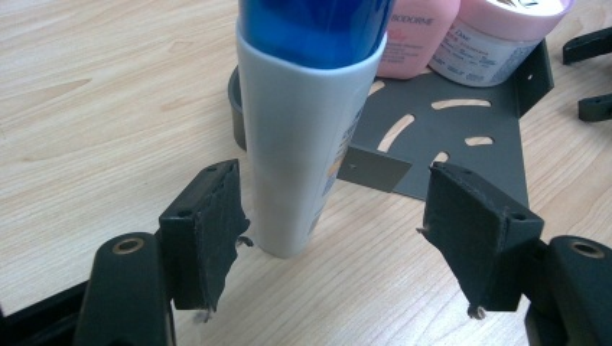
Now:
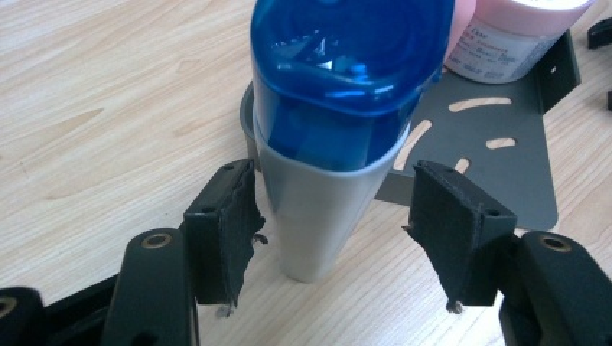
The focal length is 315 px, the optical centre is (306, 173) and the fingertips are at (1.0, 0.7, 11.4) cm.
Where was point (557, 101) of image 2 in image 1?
[533, 105]
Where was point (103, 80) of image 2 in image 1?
[94, 52]
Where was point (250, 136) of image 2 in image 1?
[238, 110]
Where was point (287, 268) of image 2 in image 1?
[264, 244]
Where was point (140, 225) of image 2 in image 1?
[119, 192]
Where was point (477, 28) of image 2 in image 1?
[460, 30]
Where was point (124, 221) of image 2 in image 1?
[102, 187]
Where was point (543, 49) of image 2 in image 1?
[521, 55]
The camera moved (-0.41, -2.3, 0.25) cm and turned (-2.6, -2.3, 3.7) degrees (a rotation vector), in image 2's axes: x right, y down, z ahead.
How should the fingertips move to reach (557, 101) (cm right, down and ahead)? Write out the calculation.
Same point in image 1: (533, 105)
Lens distortion: small
Corrected for the turn = (533, 105) rotated by (2.6, 2.3, -3.7) degrees = (550, 72)
Disparity in y = 72 − 101 = -29 px
Pixels from centre = 72 − 173 = -101 px
Depth = (focal length × move down − pixels from centre × move ahead) ÷ disparity = (315 × (-2.3) − (-101) × 0.25) ÷ (-29) = (-724.5 − (-25.25)) ÷ (-29) = -699.25 ÷ (-29) = 24.1 cm
Right of the camera ≈ 19.5 cm
Down from the camera ≈ -5.6 cm
Offset = (right, down, depth) − fingertips = (19.5, -5.6, 24.1) − (1.0, 0.7, 11.4) = (18.5, -6.3, 12.7) cm
Would closing now pinch that exact spot? no
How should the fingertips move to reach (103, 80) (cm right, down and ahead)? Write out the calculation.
Same point in image 1: (94, 52)
Lens distortion: small
Corrected for the turn = (94, 52) rotated by (2.6, 2.3, -3.7) degrees = (101, 52)
Disparity in y = 52 − 80 = -28 px
Pixels from centre = 52 − 173 = -121 px
Depth = (focal length × move down − pixels from centre × move ahead) ÷ disparity = (315 × (-2.3) − (-121) × 0.25) ÷ (-28) = (-724.5 − (-30.25)) ÷ (-28) = -694.25 ÷ (-28) = 24.8 cm
Right of the camera ≈ -16.2 cm
Down from the camera ≈ -7.5 cm
Offset = (right, down, depth) − fingertips = (-16.2, -7.5, 24.8) − (1.0, 0.7, 11.4) = (-17.2, -8.2, 13.4) cm
Would closing now pinch that exact spot? no
